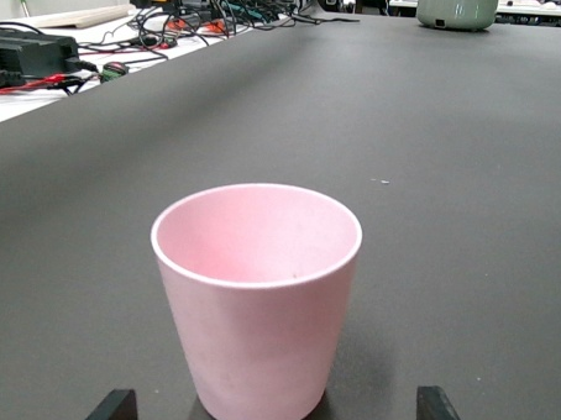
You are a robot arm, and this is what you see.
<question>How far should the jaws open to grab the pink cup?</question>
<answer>65 mm</answer>
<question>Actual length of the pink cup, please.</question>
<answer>100 mm</answer>
